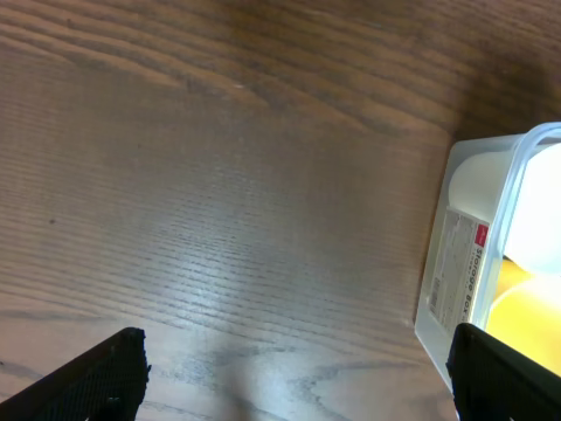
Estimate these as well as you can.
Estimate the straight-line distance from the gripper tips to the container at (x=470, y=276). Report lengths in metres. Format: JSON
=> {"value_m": 0.167}
